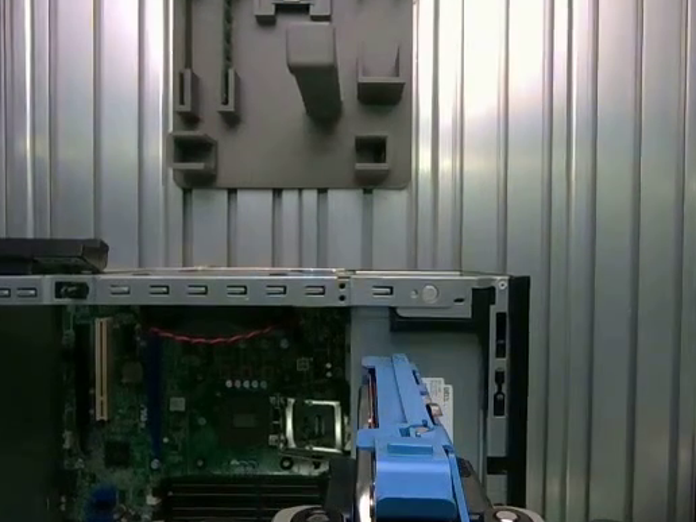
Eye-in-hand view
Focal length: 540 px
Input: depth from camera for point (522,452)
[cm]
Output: 29.9 cm
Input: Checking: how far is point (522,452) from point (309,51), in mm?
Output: 269 mm
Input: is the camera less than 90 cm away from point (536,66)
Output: yes
